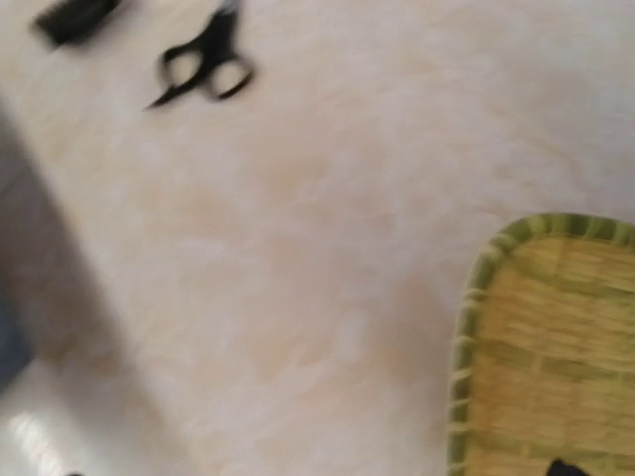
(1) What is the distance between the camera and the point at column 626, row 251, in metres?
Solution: Looks like 0.250 m.
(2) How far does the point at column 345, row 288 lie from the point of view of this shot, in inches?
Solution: Depth: 10.2 in.
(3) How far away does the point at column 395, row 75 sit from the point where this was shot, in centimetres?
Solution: About 29.3 cm.
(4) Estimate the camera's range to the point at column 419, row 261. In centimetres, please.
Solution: Close to 26.7 cm.
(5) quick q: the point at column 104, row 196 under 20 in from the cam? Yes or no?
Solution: Yes
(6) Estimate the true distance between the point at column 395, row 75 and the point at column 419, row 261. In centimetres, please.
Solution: Around 11.3 cm, point to point.
